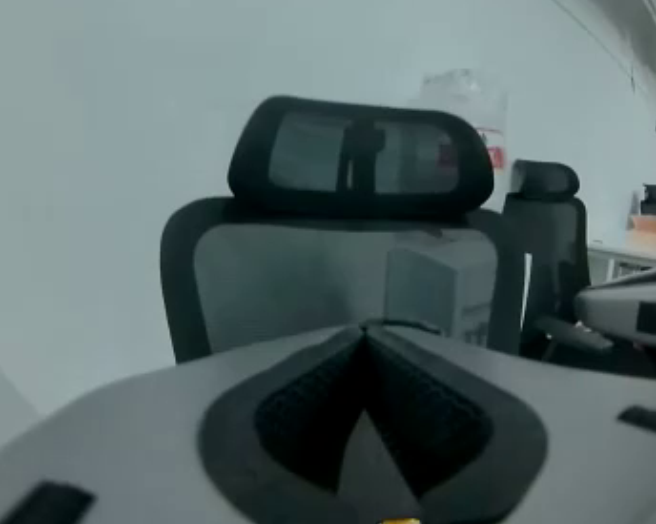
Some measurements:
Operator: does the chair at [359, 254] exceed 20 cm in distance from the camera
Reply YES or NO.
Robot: YES
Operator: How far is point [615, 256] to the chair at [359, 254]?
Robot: The real-world distance between point [615, 256] and the chair at [359, 254] is approximately 143.4 cm.
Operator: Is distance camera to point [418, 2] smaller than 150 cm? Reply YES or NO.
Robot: YES
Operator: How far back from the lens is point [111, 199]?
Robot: Measured from the camera, point [111, 199] is 55.9 cm away.
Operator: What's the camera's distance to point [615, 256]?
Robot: The depth of point [615, 256] is 100.2 cm.
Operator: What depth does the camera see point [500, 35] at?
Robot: The camera is separated from point [500, 35] by 76.9 cm.
